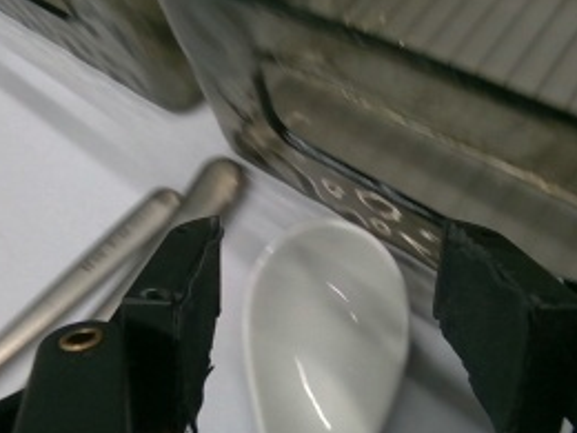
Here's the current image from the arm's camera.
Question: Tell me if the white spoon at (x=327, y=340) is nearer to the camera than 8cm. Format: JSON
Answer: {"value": false}

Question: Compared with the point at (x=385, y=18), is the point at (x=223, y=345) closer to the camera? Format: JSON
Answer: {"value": true}

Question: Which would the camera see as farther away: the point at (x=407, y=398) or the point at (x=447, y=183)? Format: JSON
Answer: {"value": "point at (x=447, y=183)"}

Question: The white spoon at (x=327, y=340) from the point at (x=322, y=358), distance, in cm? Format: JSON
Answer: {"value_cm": 0.5}

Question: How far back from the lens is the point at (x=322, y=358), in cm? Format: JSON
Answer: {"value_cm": 12.4}

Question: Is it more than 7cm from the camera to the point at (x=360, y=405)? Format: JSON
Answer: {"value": true}

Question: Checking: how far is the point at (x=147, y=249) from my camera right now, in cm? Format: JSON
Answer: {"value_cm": 15.4}

